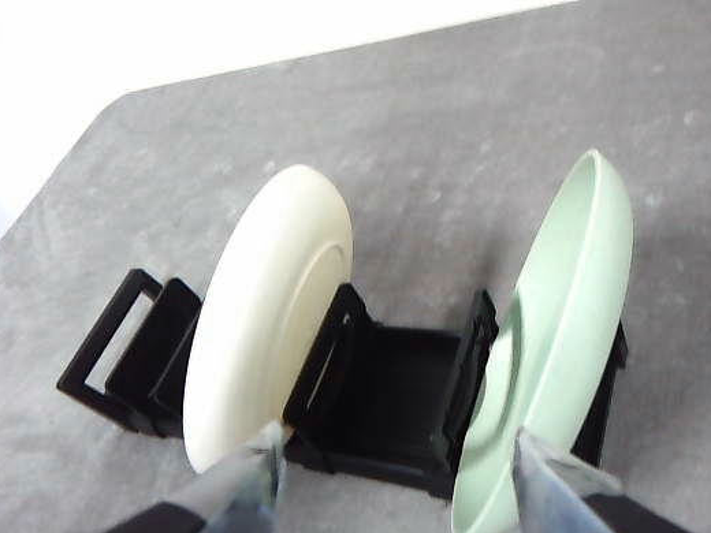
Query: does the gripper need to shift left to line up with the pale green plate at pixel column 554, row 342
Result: No.
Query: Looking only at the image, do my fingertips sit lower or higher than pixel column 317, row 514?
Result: Higher.
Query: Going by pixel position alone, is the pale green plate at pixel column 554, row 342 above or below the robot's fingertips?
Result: Above.
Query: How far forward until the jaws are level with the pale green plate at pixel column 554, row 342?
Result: 8.3 cm.
